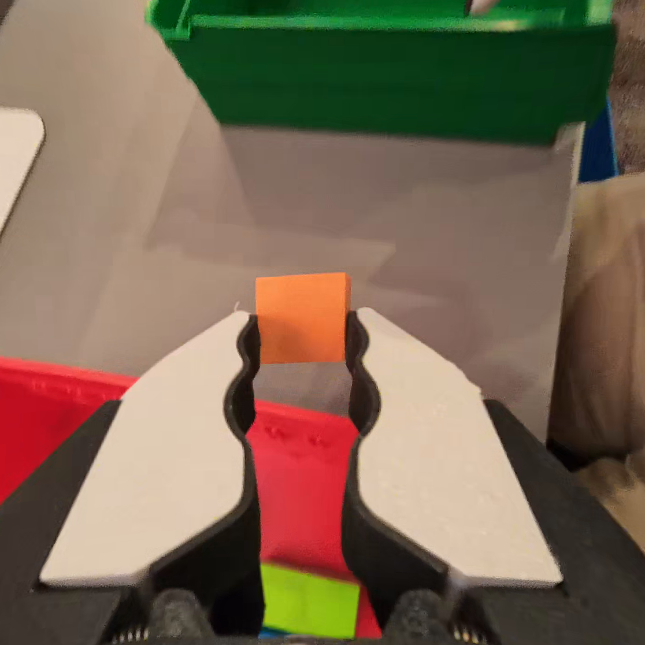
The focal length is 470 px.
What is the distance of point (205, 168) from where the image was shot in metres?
0.40

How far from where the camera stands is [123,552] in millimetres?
62

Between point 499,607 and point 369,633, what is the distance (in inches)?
9.61

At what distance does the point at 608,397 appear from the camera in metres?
0.34

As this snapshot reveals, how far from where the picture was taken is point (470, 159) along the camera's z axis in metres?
0.36

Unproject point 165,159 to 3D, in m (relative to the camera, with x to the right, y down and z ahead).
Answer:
(-0.135, -0.137, 0.404)

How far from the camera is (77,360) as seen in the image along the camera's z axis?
0.35 metres

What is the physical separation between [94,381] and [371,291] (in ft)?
0.62

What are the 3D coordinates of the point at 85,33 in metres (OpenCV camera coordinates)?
(-0.237, -0.286, 0.476)

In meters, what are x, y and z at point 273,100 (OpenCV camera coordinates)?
(-0.037, -0.165, 0.362)

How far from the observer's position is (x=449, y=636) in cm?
5.7

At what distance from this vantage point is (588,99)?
306 millimetres

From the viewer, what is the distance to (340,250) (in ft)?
1.15

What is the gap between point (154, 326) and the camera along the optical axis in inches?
13.77
